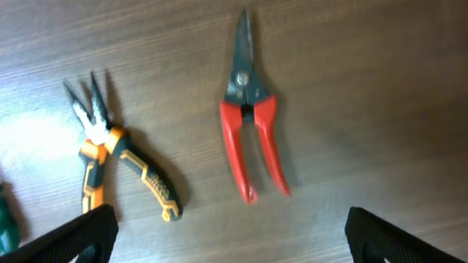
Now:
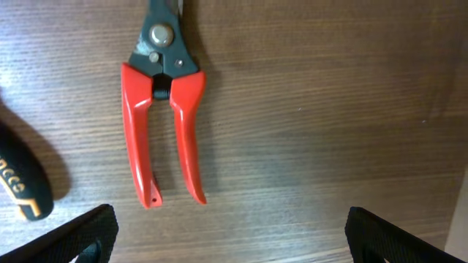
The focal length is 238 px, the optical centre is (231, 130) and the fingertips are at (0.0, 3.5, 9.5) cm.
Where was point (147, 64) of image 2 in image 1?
[236, 100]
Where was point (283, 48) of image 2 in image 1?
[328, 67]
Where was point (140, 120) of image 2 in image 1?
[236, 139]
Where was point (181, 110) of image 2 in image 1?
[263, 127]
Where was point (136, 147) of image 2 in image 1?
[237, 158]
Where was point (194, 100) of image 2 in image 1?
[271, 118]
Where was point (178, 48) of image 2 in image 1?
[254, 85]
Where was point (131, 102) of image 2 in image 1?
[229, 127]
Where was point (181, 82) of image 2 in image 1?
[260, 107]
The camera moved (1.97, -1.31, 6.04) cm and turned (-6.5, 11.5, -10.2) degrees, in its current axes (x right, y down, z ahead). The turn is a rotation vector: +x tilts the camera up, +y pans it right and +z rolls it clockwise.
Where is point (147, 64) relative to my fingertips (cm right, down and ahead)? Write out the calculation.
In image 1: (236, 100)
Lens distortion: small
Without the rotation = (236, 100) rotated by (6.5, -11.5, 10.2) degrees = (196, 69)
Parallax in x = 196 − 147 = 49 px
Pixels from centre = 196 − 231 = -35 px
Depth = (focal length × move right − pixels from centre × move ahead) ÷ parallax = (238 × 1.97 − (-35) × 6.04) ÷ 49 = (468.86 − (-211.4)) ÷ 49 = 680.26 ÷ 49 = 13.9 cm
Right of the camera = (x − centre x) × depth ÷ focal length = (147 − 231) × 13.9 ÷ 238 = -4.9 cm
Down from the camera = (y − centre y) × depth ÷ focal length = (64 − 130) × 13.9 ÷ 238 = -3.9 cm
Offset = (right, down, depth) − fingertips = (-4.9, -3.9, 13.9) − (0.0, 3.5, 9.5) = (-4.9, -7.4, 4.4) cm
Between the fingers? no
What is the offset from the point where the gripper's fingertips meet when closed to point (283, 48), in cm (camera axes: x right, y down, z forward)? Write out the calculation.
In image 1: (328, 67)
Lens distortion: small
Without the rotation = (328, 67) rotated by (6.5, -11.5, 10.2) degrees = (290, 56)
Parallax in y = 56 − 48 = 8 px, too small to triangulate
Depth by eye ≈ 16.2 cm
Right of the camera = (x − centre x) × depth ÷ focal length = (283 − 231) × 16.2 ÷ 238 = 3.5 cm
Down from the camera = (y − centre y) × depth ÷ focal length = (48 − 130) × 16.2 ÷ 238 = -5.6 cm
Offset = (right, down, depth) − fingertips = (3.5, -5.6, 16.2) − (0.0, 3.5, 9.5) = (3.5, -9.1, 6.7) cm
Between the fingers? no
